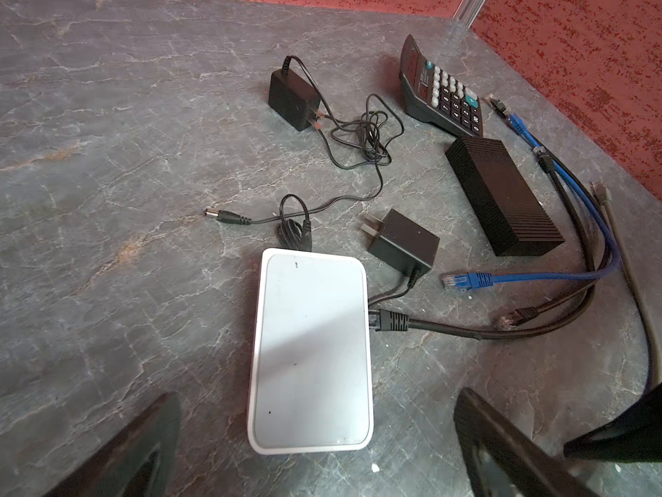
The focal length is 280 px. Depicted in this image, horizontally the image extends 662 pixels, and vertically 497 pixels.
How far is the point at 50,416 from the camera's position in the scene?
0.14m

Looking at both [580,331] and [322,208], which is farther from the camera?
[580,331]

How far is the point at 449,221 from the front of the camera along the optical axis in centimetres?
30.2

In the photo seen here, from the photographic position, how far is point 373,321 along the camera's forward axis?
0.19 metres

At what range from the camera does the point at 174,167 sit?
23.0 cm

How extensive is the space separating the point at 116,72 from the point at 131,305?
9.11 inches

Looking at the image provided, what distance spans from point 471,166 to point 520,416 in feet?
0.76

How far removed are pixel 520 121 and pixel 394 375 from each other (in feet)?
1.42

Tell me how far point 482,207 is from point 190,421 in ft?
1.05

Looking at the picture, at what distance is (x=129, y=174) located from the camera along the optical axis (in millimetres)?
214

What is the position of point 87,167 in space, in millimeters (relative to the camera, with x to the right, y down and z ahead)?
(-189, -59, 206)

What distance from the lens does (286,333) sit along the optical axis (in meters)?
0.16

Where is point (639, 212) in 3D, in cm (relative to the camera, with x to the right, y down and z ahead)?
(45.3, -5.0, 43.6)

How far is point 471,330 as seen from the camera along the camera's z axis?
9.28 inches

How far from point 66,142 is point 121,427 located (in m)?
0.21

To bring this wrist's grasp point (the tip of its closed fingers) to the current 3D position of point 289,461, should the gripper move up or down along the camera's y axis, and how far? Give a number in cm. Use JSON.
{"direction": "down", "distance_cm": 6.4}

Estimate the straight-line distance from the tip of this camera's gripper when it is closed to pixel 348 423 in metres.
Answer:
0.07

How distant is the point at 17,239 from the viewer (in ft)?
0.55

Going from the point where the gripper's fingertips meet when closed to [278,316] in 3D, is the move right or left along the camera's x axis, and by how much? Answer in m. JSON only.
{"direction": "left", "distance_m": 0.026}

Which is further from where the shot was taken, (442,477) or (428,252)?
(428,252)

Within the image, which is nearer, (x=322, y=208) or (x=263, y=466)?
(x=263, y=466)

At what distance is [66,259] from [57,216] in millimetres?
34

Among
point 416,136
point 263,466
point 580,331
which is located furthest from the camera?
point 416,136

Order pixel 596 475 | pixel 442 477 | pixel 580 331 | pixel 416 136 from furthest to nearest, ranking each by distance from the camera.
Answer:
1. pixel 416 136
2. pixel 580 331
3. pixel 596 475
4. pixel 442 477

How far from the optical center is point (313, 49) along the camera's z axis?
0.39 meters

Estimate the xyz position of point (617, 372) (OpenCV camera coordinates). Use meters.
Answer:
(0.259, 0.105, 0.268)

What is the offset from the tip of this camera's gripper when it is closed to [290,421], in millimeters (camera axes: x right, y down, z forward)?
(-16, 35, 54)
